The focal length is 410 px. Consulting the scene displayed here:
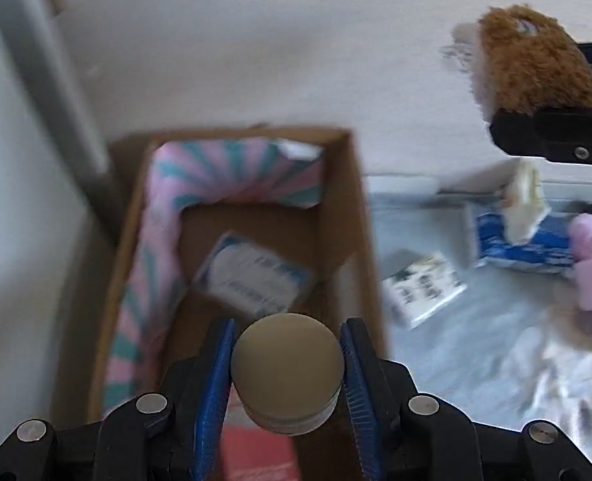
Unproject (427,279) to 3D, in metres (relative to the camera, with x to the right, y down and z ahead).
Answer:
(0.121, 0.035, 0.360)

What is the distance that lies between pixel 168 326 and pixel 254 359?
236 millimetres

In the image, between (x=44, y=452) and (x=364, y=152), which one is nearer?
(x=44, y=452)

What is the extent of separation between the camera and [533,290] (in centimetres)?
35.7

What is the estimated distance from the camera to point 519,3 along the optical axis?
0.670ft

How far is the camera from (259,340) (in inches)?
4.44

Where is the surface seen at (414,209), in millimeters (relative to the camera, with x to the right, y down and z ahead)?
(117, -31, 389)

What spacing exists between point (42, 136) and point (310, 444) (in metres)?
0.314

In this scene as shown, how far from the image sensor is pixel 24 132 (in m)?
0.237

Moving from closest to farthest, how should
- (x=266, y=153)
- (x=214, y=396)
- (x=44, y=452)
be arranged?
(x=44, y=452) < (x=214, y=396) < (x=266, y=153)

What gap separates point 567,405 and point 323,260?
27.1 centimetres

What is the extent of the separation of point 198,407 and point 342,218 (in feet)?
0.806

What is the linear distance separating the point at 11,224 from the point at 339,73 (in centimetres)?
26.1

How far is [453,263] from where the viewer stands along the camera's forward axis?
14.73 inches

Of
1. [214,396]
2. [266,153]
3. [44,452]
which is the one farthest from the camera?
[266,153]

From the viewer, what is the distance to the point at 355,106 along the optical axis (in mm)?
304

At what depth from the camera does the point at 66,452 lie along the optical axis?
0.068 meters

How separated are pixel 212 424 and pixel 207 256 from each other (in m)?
0.283

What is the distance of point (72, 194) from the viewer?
316 mm

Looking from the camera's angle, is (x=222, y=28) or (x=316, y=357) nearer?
(x=316, y=357)

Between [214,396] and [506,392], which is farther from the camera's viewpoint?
[506,392]

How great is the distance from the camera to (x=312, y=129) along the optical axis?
0.325 m

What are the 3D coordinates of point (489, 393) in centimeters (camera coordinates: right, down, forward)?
(16.7, 13.1, 30.3)
